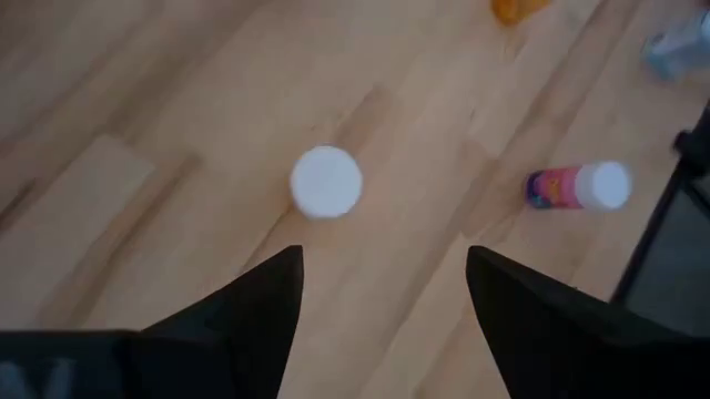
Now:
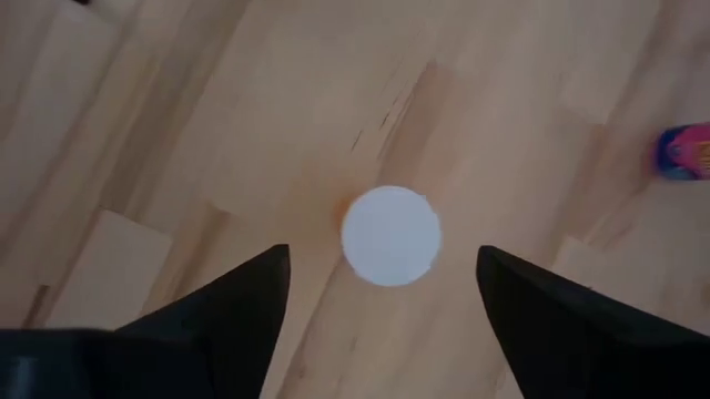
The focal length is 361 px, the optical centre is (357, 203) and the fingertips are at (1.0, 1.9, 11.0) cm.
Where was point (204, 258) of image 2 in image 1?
[176, 189]
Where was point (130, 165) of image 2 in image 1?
[134, 103]
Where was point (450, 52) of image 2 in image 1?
[395, 83]
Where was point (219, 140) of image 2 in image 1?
[209, 101]
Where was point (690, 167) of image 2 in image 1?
[545, 197]
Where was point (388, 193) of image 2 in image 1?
[331, 151]
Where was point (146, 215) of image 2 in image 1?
[138, 143]
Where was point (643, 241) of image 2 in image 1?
[514, 248]
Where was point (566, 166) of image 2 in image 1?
[465, 181]
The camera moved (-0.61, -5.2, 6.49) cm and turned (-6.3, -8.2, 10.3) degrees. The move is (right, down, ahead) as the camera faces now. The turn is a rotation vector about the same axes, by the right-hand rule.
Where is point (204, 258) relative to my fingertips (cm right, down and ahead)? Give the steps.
Same point in image 1: (176, 189)
Lens distortion: small
Corrected for the turn = (176, 189) rotated by (6.3, 8.2, -10.3) degrees = (233, 178)
Disparity in y = 178 − 258 = -80 px
Pixels from centre = 178 − 203 = -25 px
Depth = (focal length × move down − pixels from centre × move ahead) ÷ disparity = (361 × (-5.2) − (-25) × 6.49) ÷ (-80) = (-1877.2 − (-162.25)) ÷ (-80) = -1714.95 ÷ (-80) = 21.4 cm
Right of the camera ≈ -9.2 cm
Down from the camera ≈ 3.4 cm
From the fingertips = (right, down, depth) − fingertips = (-9.2, 3.4, 21.4) − (1.0, 1.9, 11.0) = (-10.2, 1.5, 10.4) cm
Between the fingers? no
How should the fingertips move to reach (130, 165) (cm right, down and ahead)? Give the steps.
Same point in image 1: (134, 103)
Lens distortion: small
Corrected for the turn = (134, 103) rotated by (6.3, 8.2, -10.3) degrees = (178, 104)
Disparity in y = 104 − 165 = -61 px
Pixels from centre = 104 − 203 = -99 px
Depth = (focal length × move down − pixels from centre × move ahead) ÷ disparity = (361 × (-5.2) − (-99) × 6.49) ÷ (-61) = (-1877.2 − (-642.51)) ÷ (-61) = -1234.69 ÷ (-61) = 20.2 cm
Right of the camera = (x − centre x) × depth ÷ focal length = (130 − 357) × 20.2 ÷ 361 = -12.7 cm
Down from the camera = (y − centre y) × depth ÷ focal length = (165 − 203) × 20.2 ÷ 361 = -2.1 cm
From the fingertips = (right, down, depth) − fingertips = (-12.7, -2.1, 20.2) − (1.0, 1.9, 11.0) = (-13.7, -4.0, 9.2) cm
Between the fingers? no
